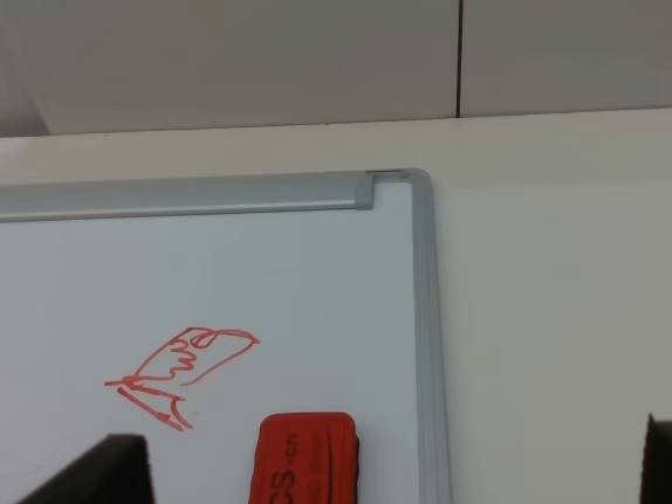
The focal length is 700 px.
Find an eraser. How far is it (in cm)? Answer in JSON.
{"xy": [299, 492], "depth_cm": 38.1}
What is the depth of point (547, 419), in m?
0.43
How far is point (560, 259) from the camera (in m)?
0.54
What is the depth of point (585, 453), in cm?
41.4
